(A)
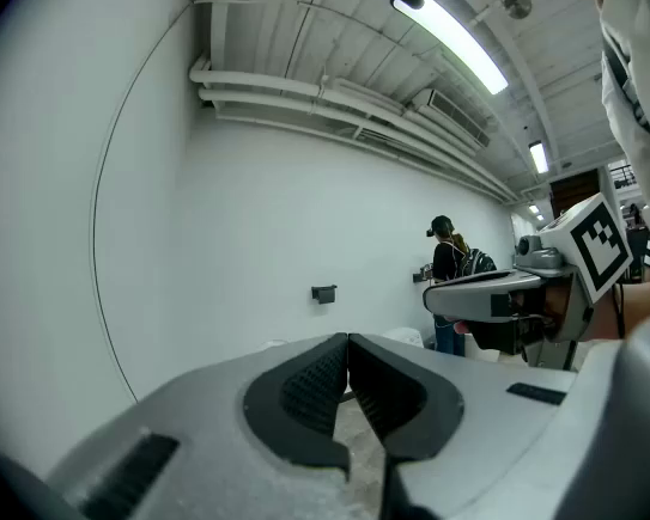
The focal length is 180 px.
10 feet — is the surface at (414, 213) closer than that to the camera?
Yes.

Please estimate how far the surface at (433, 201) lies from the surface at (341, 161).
~4.6 feet.

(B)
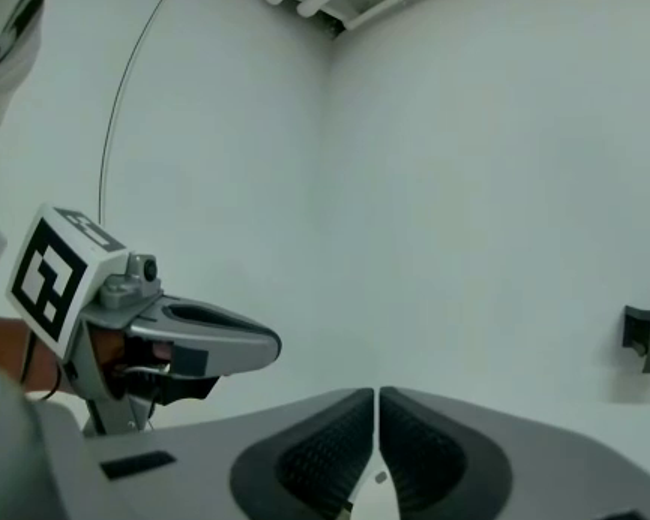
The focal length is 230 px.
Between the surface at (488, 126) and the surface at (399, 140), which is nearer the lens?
The surface at (488, 126).

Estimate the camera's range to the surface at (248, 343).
~0.5 feet.

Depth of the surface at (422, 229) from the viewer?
~2.1 feet.

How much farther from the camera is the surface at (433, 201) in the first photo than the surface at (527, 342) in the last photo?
5.7 feet.

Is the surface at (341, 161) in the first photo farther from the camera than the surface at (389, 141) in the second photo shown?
Yes.

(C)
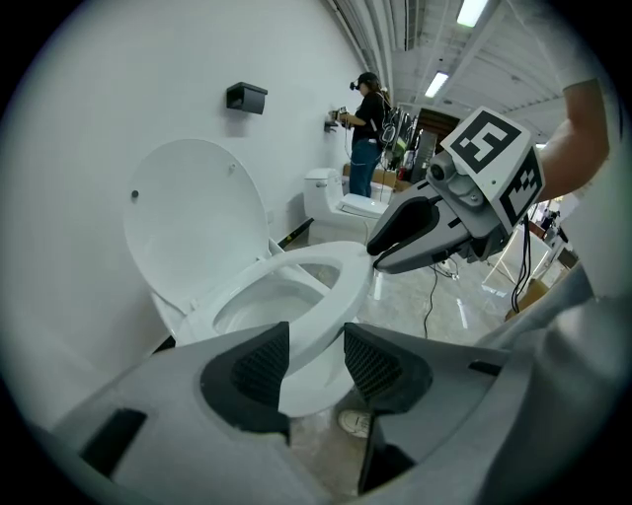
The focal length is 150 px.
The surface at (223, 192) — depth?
~1.2 feet.

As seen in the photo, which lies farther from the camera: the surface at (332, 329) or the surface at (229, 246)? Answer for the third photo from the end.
The surface at (332, 329).

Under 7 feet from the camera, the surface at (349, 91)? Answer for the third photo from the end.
Yes.

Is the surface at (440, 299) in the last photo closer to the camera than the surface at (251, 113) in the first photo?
Yes.

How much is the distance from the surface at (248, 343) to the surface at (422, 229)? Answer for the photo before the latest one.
~2.0 feet.

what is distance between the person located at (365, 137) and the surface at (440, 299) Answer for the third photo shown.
~4.9 feet.

